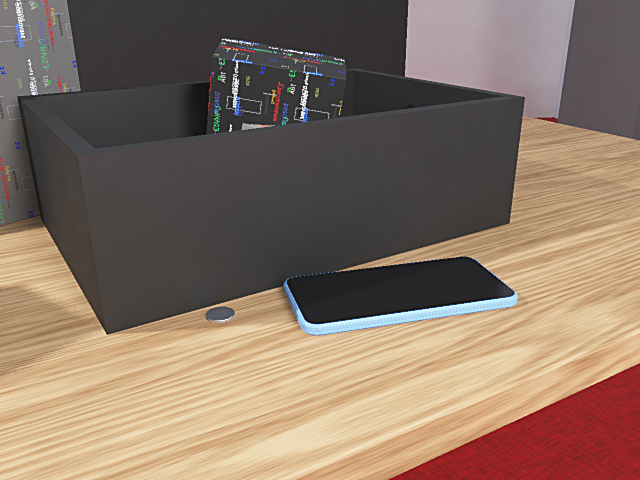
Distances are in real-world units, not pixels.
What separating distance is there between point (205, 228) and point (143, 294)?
60 mm

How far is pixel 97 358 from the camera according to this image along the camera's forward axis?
370mm

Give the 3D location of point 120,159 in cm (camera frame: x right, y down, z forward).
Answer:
(-12.0, -4.9, 36.4)

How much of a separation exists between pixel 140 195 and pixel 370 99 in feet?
1.30

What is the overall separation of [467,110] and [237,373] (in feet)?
0.96

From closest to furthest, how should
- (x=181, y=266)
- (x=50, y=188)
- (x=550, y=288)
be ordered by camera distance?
(x=181, y=266)
(x=550, y=288)
(x=50, y=188)

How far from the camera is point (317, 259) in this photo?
469mm

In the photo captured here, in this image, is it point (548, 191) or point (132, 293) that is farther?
point (548, 191)

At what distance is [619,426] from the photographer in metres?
1.22

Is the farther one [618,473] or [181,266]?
[618,473]

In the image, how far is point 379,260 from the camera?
0.50 metres

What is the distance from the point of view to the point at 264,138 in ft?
1.35

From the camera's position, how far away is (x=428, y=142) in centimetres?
49.2

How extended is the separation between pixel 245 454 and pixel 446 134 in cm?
31.5

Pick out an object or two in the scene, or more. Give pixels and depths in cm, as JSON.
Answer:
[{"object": "box", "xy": [272, 86], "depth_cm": 54.5}, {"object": "coin", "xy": [220, 314], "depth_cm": 41.6}]

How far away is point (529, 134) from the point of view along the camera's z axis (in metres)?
0.94

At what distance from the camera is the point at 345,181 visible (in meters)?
0.46

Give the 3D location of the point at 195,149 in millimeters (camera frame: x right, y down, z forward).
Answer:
(-80, -58, 387)
